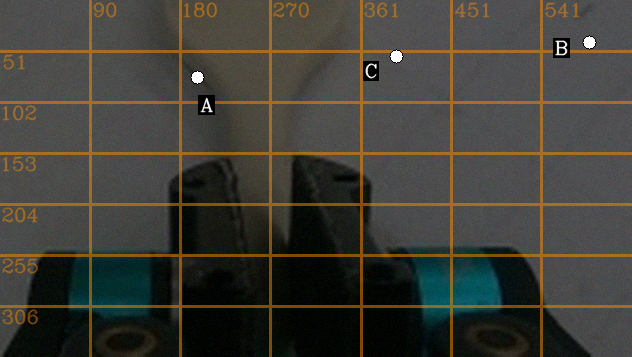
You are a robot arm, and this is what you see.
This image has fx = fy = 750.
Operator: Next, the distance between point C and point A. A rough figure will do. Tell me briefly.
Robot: Between point C and point A, the distance is 4 cm.
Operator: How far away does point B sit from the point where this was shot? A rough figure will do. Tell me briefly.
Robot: Point B is at a depth of 14 cm.
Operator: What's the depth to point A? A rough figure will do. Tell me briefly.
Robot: Point A has a depth from the camera of 12 cm.
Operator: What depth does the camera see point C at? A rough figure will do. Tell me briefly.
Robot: Point C is at a depth of 13 cm.
